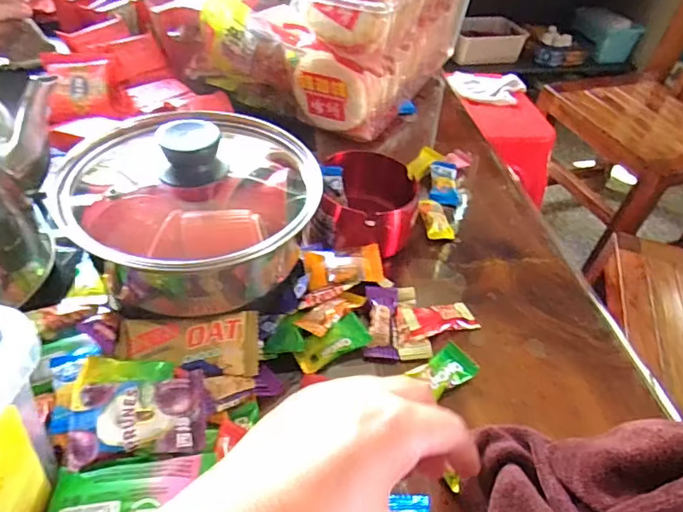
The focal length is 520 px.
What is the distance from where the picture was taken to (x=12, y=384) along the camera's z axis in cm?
19.2

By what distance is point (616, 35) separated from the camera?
7.964 ft

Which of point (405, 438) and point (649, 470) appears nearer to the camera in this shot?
point (405, 438)

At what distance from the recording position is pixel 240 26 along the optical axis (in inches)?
20.10

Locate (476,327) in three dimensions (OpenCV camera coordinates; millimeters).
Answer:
(99, 52, 379)

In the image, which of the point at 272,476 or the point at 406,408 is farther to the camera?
the point at 406,408

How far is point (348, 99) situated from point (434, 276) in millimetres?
201

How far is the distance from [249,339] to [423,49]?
428 mm

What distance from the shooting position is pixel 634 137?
156.2 centimetres

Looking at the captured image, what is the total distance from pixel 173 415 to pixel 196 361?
41 mm

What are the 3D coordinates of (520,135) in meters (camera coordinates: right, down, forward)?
(0.402, -0.271, 1.164)

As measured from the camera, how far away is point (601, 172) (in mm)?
1995

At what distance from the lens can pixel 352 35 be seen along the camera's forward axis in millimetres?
455

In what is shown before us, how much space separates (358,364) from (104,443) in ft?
0.523

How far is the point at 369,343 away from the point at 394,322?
0.024 meters

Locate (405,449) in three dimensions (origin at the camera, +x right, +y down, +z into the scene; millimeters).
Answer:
(25, 74, 199)

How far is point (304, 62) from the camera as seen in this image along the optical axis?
498mm

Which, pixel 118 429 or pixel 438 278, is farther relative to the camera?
pixel 438 278

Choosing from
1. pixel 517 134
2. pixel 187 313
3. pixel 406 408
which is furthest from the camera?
pixel 517 134

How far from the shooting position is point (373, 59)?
0.471m

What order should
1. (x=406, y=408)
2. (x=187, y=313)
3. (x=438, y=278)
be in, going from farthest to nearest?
(x=438, y=278) → (x=187, y=313) → (x=406, y=408)

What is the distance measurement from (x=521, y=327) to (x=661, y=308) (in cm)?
65.0

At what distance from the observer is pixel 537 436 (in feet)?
0.961
